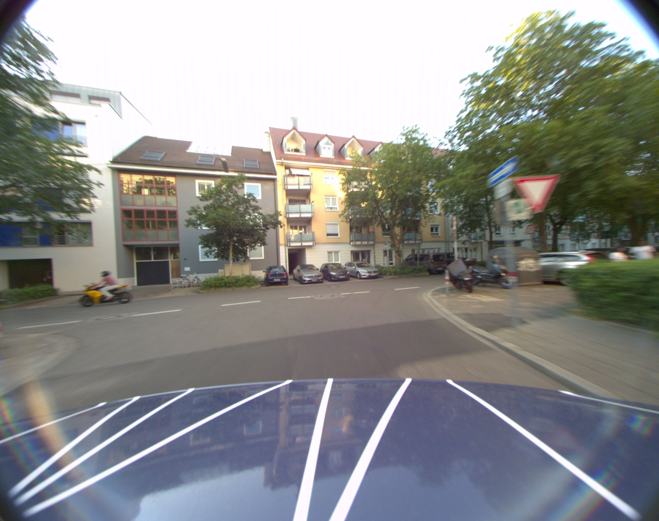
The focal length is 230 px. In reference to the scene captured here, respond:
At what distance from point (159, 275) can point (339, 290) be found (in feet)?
60.6

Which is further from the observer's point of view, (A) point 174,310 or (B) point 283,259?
(B) point 283,259

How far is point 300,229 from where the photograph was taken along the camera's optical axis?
2561 cm

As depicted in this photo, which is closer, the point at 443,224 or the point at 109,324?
the point at 109,324

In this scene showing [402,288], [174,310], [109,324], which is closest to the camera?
[109,324]

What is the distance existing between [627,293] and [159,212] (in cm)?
2680

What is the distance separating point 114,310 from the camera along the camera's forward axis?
1019cm

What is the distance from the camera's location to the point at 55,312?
1084 centimetres

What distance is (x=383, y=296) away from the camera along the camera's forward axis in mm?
10281

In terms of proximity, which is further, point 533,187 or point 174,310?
point 174,310

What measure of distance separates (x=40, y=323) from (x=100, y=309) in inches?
106

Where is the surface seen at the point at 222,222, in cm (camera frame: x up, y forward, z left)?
(242, 1373, 645)

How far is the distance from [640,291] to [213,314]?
10345 millimetres

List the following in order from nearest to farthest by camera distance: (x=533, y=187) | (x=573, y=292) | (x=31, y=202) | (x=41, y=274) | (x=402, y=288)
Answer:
(x=533, y=187) → (x=573, y=292) → (x=402, y=288) → (x=31, y=202) → (x=41, y=274)

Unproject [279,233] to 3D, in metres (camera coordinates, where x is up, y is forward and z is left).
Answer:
(2.94, 22.85, 5.08)

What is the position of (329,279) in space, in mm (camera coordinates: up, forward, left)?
(-1371, 18733, 92)

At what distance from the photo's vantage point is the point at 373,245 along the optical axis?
2533cm

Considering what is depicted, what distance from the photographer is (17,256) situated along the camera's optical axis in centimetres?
1693

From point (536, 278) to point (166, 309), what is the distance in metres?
15.9

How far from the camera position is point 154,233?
19.7 metres

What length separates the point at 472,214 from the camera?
1043 inches

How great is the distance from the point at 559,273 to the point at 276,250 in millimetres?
19934

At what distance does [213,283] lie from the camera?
1520 cm
